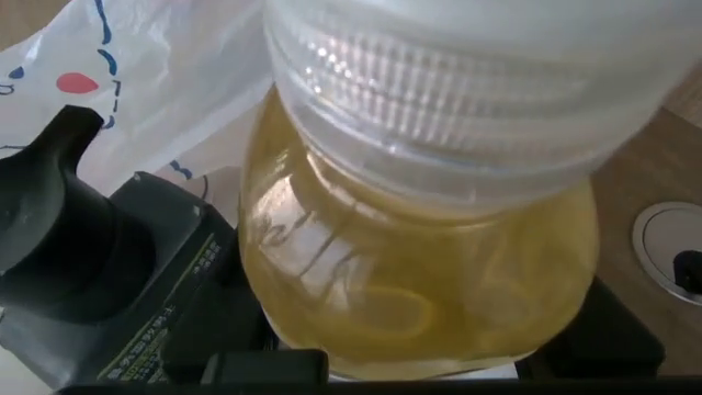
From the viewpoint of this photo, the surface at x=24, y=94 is 12.0 cm away.
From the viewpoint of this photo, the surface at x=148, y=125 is 14.0 cm away.
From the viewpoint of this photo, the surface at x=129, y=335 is 10.0 cm away.
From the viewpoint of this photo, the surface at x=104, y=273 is 9.0 cm away.
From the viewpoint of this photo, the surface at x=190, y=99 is 13.7 cm away.
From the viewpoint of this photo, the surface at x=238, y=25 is 12.9 cm away.
